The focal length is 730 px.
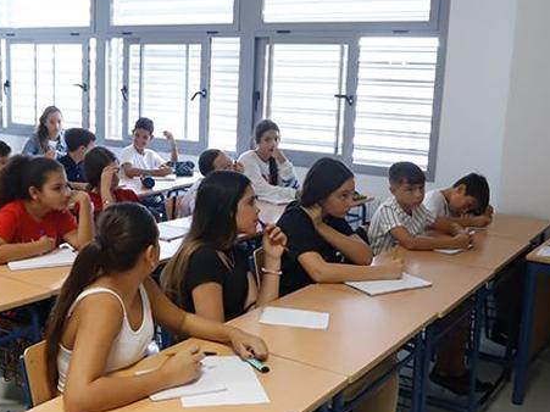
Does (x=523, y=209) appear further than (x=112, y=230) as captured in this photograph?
Yes

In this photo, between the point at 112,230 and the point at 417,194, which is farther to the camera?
the point at 417,194

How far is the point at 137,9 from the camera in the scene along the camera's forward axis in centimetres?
719

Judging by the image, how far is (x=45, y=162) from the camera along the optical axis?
3.22m

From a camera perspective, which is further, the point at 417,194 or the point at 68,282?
the point at 417,194

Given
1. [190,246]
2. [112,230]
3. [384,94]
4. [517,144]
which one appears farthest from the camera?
[384,94]

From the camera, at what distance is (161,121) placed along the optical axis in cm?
727

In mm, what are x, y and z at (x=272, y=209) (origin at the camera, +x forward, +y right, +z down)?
(5194, -26, 24)

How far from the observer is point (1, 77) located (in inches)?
332

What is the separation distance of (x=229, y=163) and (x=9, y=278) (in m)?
3.22

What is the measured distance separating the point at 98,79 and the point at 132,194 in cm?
310

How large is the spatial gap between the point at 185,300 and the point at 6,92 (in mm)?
6897

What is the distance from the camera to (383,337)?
7.85 feet

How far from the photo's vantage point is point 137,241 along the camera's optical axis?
1.88m

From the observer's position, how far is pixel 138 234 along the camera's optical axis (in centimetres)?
189

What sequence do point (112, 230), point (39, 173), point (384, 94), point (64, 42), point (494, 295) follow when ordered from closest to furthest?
point (112, 230) < point (39, 173) < point (494, 295) < point (384, 94) < point (64, 42)

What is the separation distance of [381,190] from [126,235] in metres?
4.37

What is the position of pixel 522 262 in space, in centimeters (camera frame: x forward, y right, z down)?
(396, 131, 30)

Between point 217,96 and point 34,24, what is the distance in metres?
2.63

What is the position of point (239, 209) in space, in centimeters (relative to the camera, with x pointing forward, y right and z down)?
(244, -12, 1)

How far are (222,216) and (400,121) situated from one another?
3.80 m

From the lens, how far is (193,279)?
234 centimetres

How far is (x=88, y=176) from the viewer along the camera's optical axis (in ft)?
14.7
